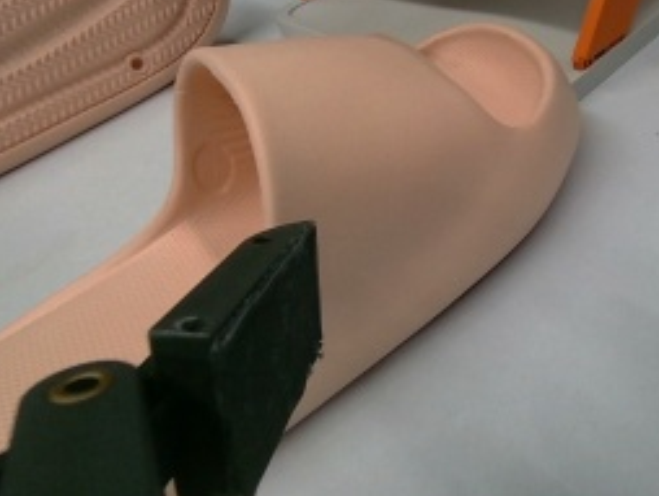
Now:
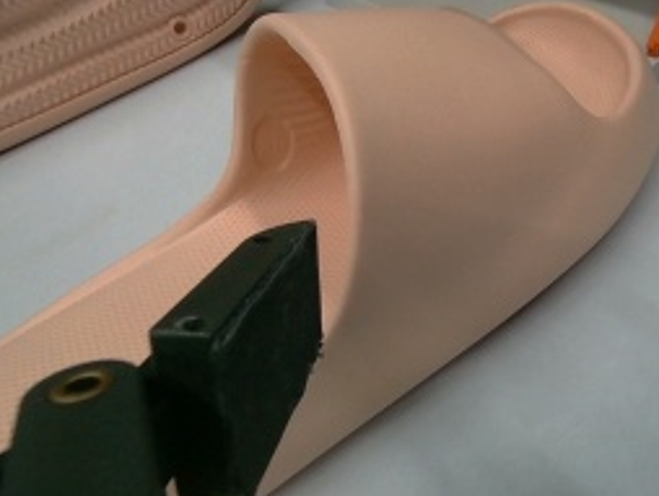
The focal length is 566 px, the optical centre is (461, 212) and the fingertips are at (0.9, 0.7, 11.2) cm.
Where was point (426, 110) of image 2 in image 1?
[339, 129]
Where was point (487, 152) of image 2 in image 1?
[400, 164]
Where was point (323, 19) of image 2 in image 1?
[244, 50]
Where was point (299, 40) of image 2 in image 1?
[221, 70]
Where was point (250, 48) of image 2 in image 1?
[183, 79]
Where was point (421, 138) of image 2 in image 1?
[334, 155]
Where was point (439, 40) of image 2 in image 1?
[356, 64]
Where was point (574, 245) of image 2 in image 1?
[495, 245]
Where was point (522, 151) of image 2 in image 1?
[435, 162]
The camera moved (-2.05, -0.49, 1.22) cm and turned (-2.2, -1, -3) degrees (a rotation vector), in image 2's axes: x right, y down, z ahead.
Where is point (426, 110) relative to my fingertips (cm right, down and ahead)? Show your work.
Same point in image 1: (339, 129)
Lens distortion: small
Without the rotation = (339, 129) rotated by (2.2, 1, 3) degrees = (354, 101)
Parallax in x = 354 - 426 = -72 px
Pixels from centre = 354 - 461 = -107 px
Depth = (focal length * move right - pixels from centre * move ahead) / parallax = (566 * (-2.05) - (-107) * 1.22) / (-72) = (-1160.3 - (-130.54)) / (-72) = -1029.76 / (-72) = 14.3 cm
Right of the camera = (x - centre x) * depth / focal length = (426 - 461) * 14.3 / 566 = -0.9 cm
Down from the camera = (y - centre y) * depth / focal length = (110 - 212) * 14.3 / 566 = -2.6 cm
From the fingertips = (right, down, depth) - fingertips = (-0.9, -2.6, 14.3) - (0.9, 0.7, 11.2) = (-1.8, -3.3, 3.1) cm
Between the fingers? no
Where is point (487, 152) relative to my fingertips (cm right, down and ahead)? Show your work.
Same point in image 1: (400, 164)
Lens distortion: small
Without the rotation = (400, 164) rotated by (2.2, 1, 3) degrees = (413, 139)
Parallax in x = 413 - 487 = -74 px
Pixels from centre = 413 - 461 = -48 px
Depth = (focal length * move right - pixels from centre * move ahead) / parallax = (566 * (-2.05) - (-48) * 1.22) / (-74) = (-1160.3 - (-58.56)) / (-74) = -1101.74 / (-74) = 14.9 cm
Right of the camera = (x - centre x) * depth / focal length = (487 - 461) * 14.9 / 566 = 0.7 cm
Down from the camera = (y - centre y) * depth / focal length = (152 - 212) * 14.9 / 566 = -1.6 cm
From the fingertips = (right, down, depth) - fingertips = (0.7, -1.6, 14.9) - (0.9, 0.7, 11.2) = (-0.2, -2.3, 3.7) cm
Between the fingers? no
